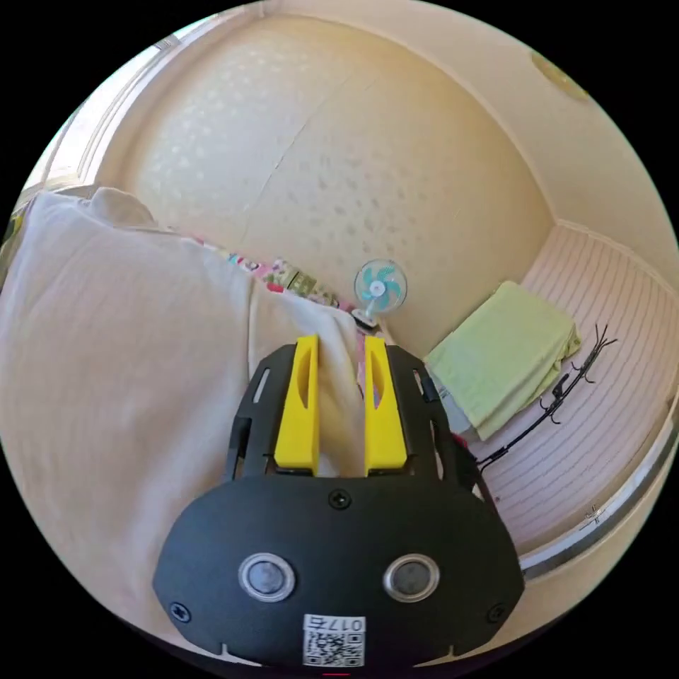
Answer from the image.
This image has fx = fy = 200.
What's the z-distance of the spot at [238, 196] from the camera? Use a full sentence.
The spot at [238, 196] sits 1.06 metres from the camera.

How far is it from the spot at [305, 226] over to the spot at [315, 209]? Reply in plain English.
Straight-line distance, the spot at [305, 226] to the spot at [315, 209]: 0.15 metres.

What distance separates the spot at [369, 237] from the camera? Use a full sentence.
The z-distance from the camera to the spot at [369, 237] is 1.38 metres.

